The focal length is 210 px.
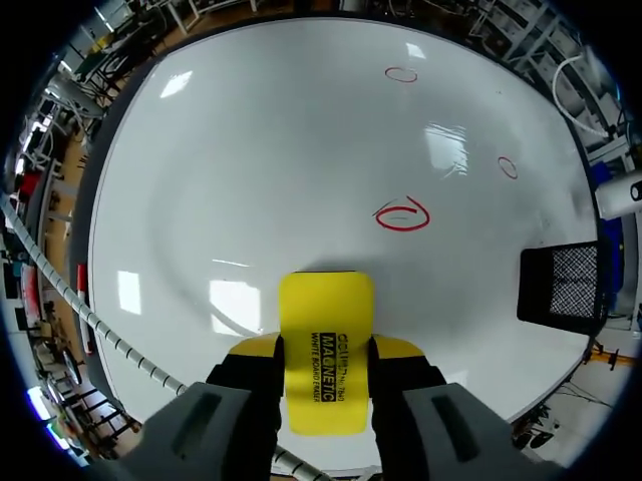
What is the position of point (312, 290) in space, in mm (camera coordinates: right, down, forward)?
(-7, 22, 100)

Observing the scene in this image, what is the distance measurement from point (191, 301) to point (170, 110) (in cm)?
21.3

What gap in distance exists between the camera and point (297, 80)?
0.510 ft

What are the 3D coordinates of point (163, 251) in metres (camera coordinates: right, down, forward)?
(-0.138, 0.005, 0.140)

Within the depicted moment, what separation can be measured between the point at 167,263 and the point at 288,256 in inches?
4.22

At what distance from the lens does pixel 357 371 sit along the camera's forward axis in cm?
9.2

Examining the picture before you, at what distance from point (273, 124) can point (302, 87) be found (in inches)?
2.01

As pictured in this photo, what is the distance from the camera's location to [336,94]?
0.503 ft

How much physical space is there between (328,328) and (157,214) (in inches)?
6.74

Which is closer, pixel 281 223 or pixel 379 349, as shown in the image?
pixel 379 349

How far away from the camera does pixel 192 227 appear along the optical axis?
142 mm

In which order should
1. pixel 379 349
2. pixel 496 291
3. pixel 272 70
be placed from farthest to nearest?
pixel 272 70, pixel 496 291, pixel 379 349

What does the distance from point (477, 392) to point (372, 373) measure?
0.163 metres

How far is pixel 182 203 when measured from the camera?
5.65 inches

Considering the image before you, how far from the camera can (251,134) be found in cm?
14.9

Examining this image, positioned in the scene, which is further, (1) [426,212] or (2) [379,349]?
(1) [426,212]

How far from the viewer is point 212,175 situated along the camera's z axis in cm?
14.6

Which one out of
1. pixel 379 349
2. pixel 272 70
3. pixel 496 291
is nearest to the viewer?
pixel 379 349

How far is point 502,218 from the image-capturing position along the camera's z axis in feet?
0.470

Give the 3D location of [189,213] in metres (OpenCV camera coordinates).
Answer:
(-0.110, -0.025, 0.143)

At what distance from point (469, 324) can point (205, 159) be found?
259 millimetres

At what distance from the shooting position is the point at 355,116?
151 millimetres
